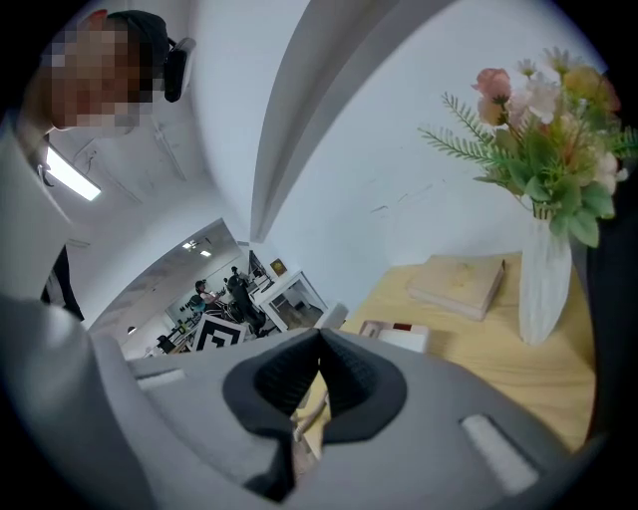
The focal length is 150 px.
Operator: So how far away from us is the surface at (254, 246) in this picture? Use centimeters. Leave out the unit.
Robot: 258.9
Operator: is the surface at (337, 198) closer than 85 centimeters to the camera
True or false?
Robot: true
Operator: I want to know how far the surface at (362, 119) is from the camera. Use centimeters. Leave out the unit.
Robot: 35.3
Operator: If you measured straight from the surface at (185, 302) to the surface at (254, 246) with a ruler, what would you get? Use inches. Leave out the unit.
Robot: 162.3
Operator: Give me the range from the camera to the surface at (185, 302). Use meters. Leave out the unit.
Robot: 4.024
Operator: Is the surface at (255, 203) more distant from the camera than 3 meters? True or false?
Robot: false
